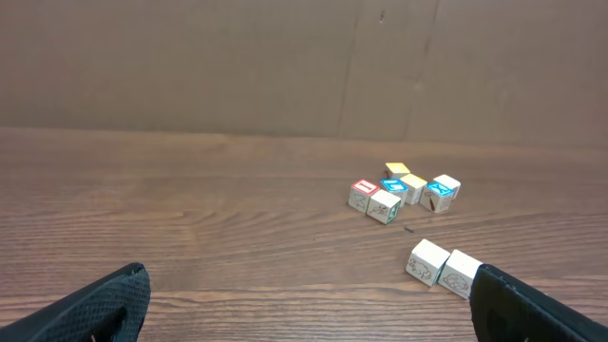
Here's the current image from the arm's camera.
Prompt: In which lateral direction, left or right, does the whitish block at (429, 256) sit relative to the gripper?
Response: Confirmed: right.

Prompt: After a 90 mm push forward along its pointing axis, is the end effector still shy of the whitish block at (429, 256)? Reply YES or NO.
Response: YES

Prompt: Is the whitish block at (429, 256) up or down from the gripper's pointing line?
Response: Move down.

